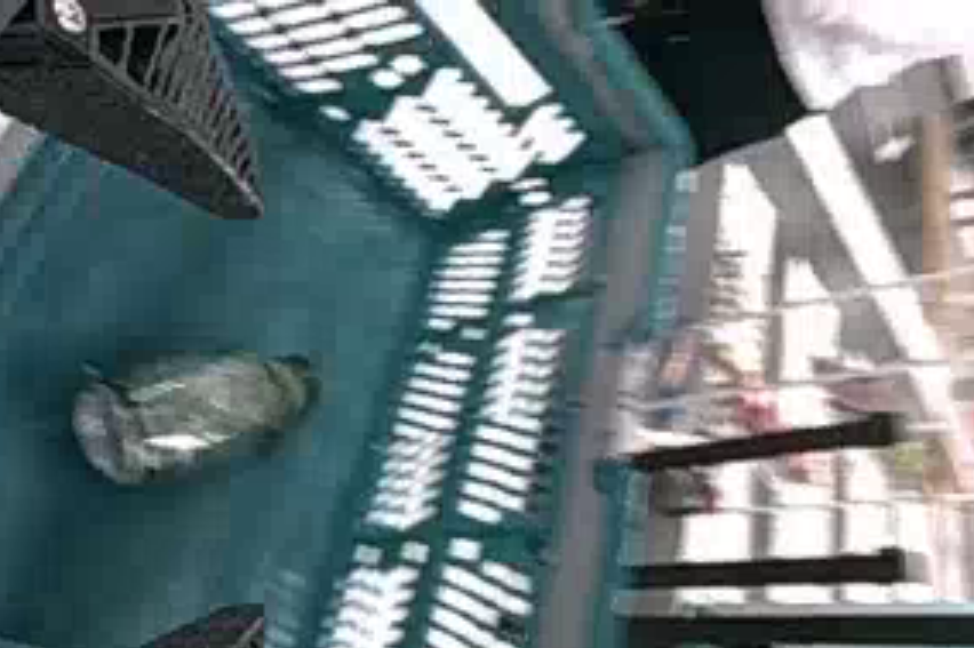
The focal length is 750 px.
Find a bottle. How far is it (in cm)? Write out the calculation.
Pixel: (193, 416)
Opposite edges: (187, 356), (203, 457)
Apparent size = sqrt((203 - 187)**2 + (457 - 356)**2) = 102 px
Actual size ~ 5.9 cm
Depth = focal length * actual size / apparent size = 750 * 5.9 / 102 = 43.4 cm
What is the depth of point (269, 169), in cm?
54.0
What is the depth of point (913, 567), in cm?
150.0
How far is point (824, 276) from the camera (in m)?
4.394
